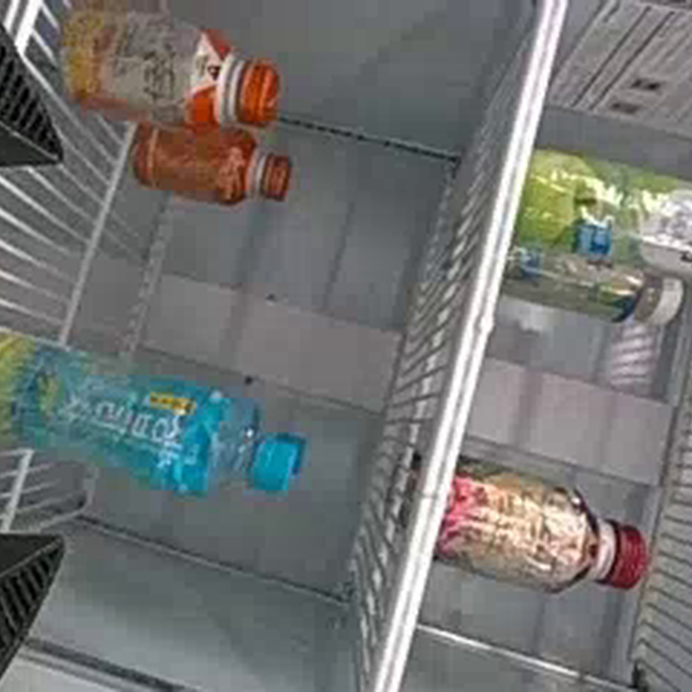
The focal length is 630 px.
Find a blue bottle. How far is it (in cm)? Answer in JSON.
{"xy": [50, 396], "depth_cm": 35.7}
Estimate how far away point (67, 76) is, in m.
0.39
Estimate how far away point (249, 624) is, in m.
0.49
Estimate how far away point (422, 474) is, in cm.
30.8
